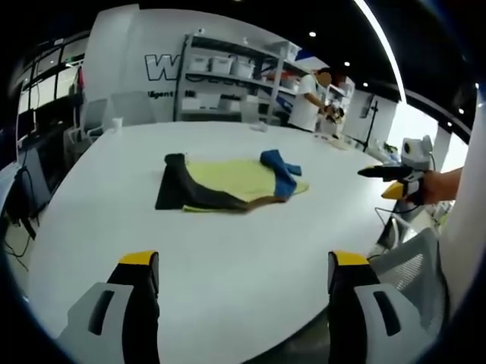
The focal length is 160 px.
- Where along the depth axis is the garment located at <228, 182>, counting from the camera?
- 42.7 cm.
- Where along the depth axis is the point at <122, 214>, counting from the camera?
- 25.6 cm.
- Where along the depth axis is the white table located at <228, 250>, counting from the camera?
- 25.2 cm.
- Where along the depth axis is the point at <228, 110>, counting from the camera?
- 226.6 cm.
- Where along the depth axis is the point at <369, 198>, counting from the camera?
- 51.0 cm.
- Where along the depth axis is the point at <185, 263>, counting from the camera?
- 21.3 cm.
